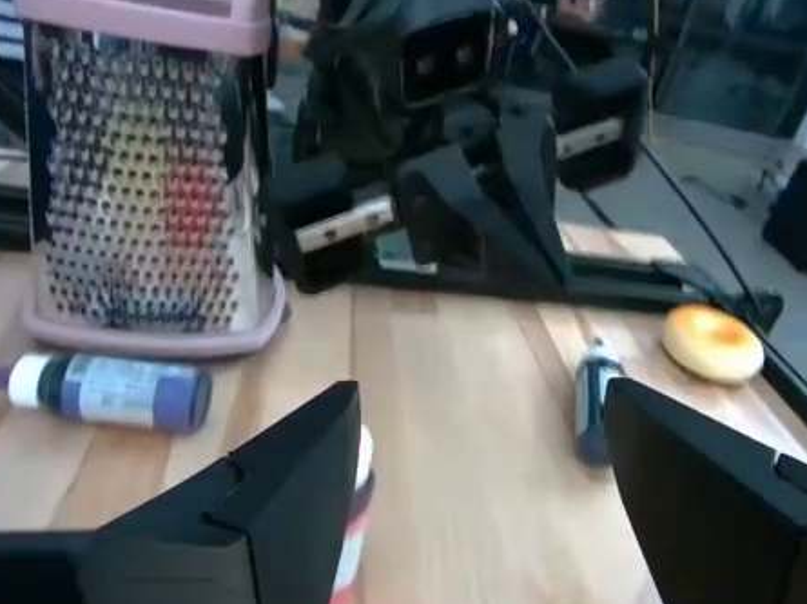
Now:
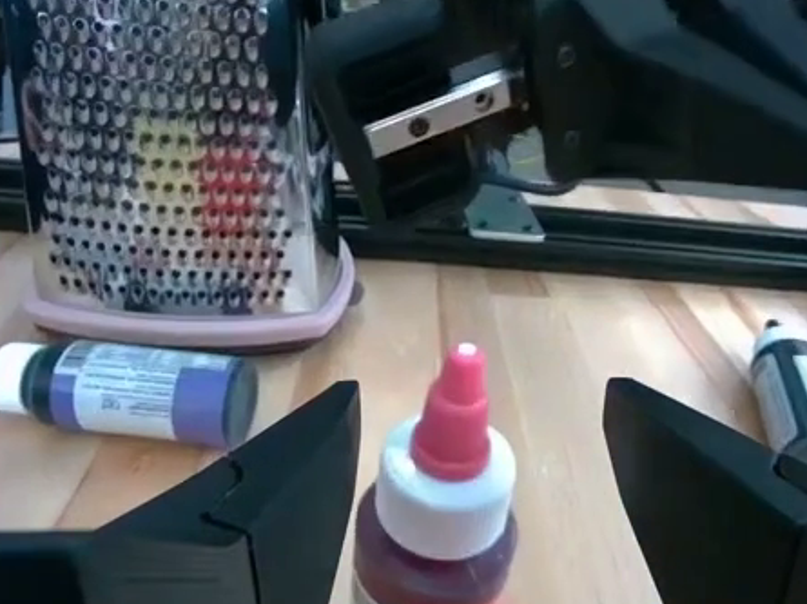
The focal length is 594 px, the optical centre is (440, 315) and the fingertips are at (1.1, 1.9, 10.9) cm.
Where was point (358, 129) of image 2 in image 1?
[290, 233]
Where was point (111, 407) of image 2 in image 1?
[107, 404]
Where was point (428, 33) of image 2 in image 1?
[335, 189]
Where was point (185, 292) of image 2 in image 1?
[155, 315]
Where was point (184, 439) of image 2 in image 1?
[158, 427]
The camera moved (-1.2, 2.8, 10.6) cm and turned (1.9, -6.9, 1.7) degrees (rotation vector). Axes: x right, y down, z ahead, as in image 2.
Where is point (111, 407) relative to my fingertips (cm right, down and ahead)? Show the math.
Same point in image 1: (107, 404)
Lens distortion: small
Without the rotation = (107, 404) rotated by (-1.9, 6.9, -1.7) degrees = (197, 427)
Disparity in x = 197 − 111 = 86 px
Pixels from centre = 197 − 440 = -243 px
Depth = (focal length × move right − pixels from centre × move ahead) / disparity = (594 × (-1.2) − (-243) × 10.6) / 86 = (-712.8 − (-2575.8)) / 86 = 1863 / 86 = 21.7 cm
Right of the camera = (x − centre x) × depth / focal length = (111 − 440) × 21.7 / 594 = -12.0 cm
Down from the camera = (y − centre y) × depth / focal length = (407 − 315) × 21.7 / 594 = 3.4 cm
Offset = (right, down, depth) − fingertips = (-12.0, 3.4, 21.7) − (1.1, 1.9, 10.9) = (-13.1, 1.5, 10.8) cm
Between the fingers? no
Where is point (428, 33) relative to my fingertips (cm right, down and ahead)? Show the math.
Same point in image 1: (335, 189)
Lens distortion: small
Without the rotation = (335, 189) rotated by (-1.9, 6.9, -1.7) degrees = (405, 213)
Disparity in y = 213 − 33 = 180 px
Pixels from centre = 213 − 315 = -102 px
Depth = (focal length × move down − pixels from centre × move ahead) / disparity = (594 × 2.8 − (-102) × 10.6) / 180 = (1663.2 − (-1081.2)) / 180 = 2744.4 / 180 = 15.2 cm
Right of the camera = (x − centre x) × depth / focal length = (428 − 440) × 15.2 / 594 = -0.3 cm
Down from the camera = (y − centre y) × depth / focal length = (33 − 315) × 15.2 / 594 = -7.2 cm
Offset = (right, down, depth) − fingertips = (-0.3, -7.2, 15.2) − (1.1, 1.9, 10.9) = (-1.4, -9.1, 4.3) cm
Between the fingers? no
